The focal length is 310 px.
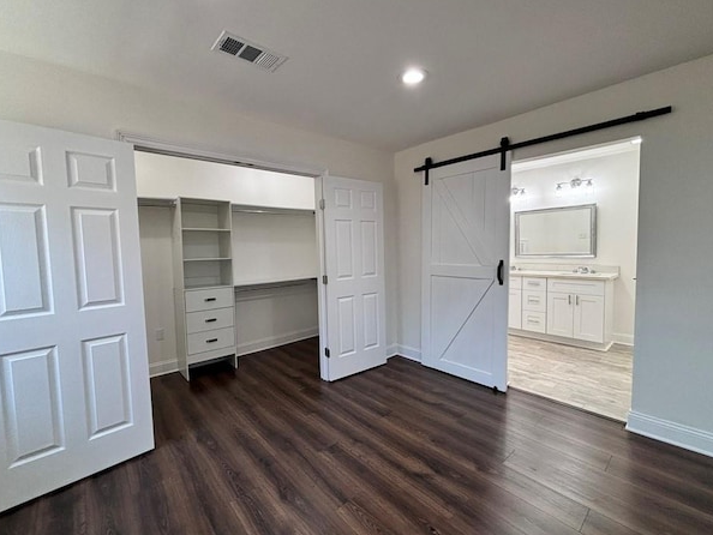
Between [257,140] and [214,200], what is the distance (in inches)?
43.8

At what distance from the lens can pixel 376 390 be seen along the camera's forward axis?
307 cm

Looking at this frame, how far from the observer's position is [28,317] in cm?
170

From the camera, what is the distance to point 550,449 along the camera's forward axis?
2.14 metres

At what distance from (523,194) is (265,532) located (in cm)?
541

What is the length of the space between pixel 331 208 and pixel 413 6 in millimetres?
1918

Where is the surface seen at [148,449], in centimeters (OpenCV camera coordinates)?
(-145, 127, 213)

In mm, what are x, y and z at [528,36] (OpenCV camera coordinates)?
(953, -1282, 1726)

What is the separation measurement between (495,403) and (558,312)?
222cm

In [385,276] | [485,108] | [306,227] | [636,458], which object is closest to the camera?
[636,458]

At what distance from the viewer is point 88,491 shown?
1.80 meters

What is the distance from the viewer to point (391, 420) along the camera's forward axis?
8.27 feet

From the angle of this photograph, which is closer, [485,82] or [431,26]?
[431,26]

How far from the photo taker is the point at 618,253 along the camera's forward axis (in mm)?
4299

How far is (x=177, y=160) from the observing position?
11.5 feet

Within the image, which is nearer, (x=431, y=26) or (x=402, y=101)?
(x=431, y=26)

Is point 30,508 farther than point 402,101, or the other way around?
point 402,101

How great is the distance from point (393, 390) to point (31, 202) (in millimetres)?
3011

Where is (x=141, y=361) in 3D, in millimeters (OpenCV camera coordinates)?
(-1491, 650, 2112)

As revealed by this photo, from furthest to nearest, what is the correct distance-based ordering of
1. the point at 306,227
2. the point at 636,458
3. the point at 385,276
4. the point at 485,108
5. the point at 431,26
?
1. the point at 306,227
2. the point at 385,276
3. the point at 485,108
4. the point at 636,458
5. the point at 431,26

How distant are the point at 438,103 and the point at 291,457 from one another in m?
2.88

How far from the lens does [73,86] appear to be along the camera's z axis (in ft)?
6.29

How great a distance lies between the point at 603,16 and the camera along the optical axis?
1.58 m
